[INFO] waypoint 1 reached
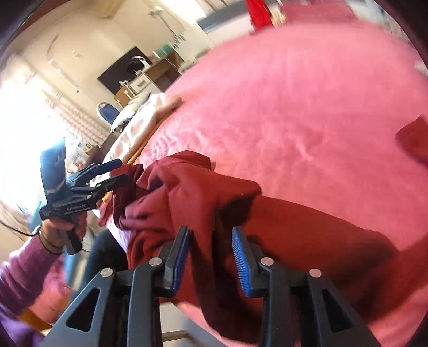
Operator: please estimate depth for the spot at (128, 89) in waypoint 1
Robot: It's about 154 centimetres away.
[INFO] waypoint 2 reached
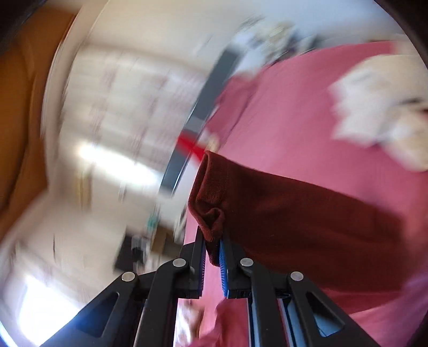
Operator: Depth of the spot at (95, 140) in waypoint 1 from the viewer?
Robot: I'd estimate 160 centimetres.
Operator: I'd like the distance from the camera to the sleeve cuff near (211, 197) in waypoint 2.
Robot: Around 11 centimetres.
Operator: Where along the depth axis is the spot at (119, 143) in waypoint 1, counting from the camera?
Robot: Depth: 68 centimetres.
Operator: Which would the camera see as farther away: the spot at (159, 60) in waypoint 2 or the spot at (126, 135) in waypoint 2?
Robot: The more distant is the spot at (126, 135) in waypoint 2.
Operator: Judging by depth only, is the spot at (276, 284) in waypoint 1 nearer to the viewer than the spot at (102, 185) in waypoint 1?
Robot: Yes
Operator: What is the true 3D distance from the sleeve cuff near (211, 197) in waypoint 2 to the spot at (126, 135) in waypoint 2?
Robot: Roughly 205 centimetres.
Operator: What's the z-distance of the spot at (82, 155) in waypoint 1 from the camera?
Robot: 144 centimetres.
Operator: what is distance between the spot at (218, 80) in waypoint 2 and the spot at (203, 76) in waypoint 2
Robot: Roughly 16 centimetres.
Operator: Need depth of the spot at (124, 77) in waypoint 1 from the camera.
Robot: Roughly 167 centimetres from the viewpoint.
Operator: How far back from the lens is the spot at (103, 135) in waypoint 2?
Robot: Roughly 175 centimetres.
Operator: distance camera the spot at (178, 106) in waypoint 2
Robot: 159 centimetres, roughly.
